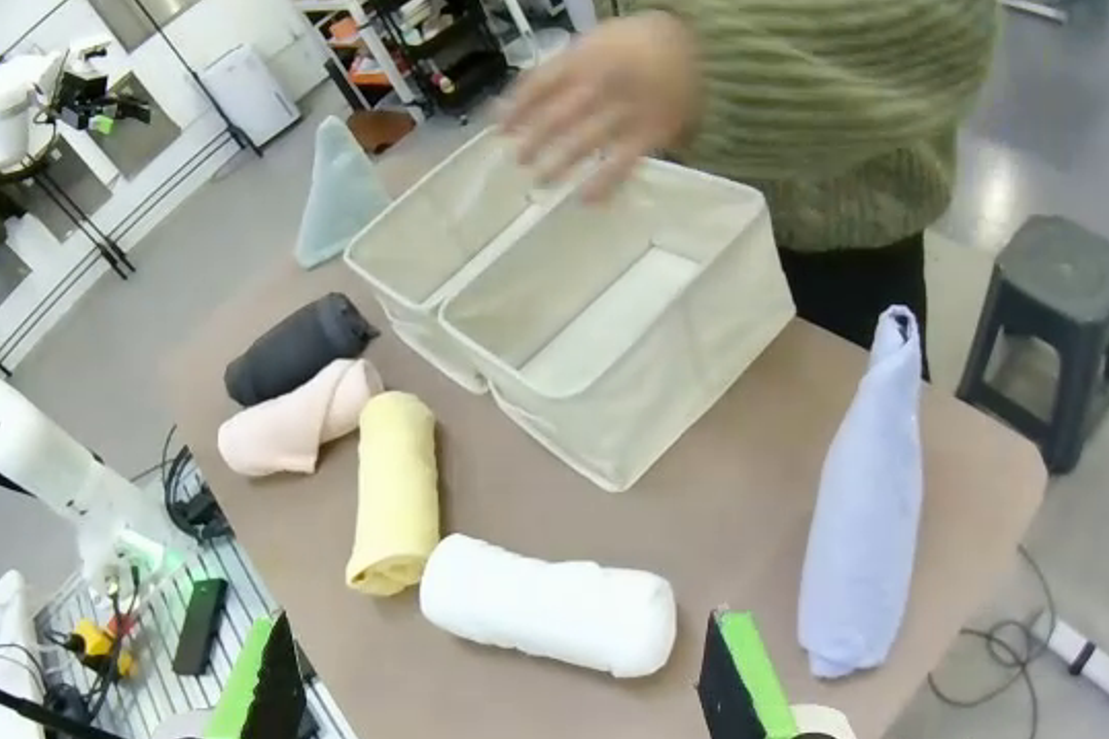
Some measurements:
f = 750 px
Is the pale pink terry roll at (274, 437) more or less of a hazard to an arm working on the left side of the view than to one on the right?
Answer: More
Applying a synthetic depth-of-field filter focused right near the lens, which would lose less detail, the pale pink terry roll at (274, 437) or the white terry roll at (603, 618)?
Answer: The white terry roll
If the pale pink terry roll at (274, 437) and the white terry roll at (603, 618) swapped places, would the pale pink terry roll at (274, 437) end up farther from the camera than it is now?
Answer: No
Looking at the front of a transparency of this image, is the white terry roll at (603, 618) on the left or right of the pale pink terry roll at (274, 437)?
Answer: Right
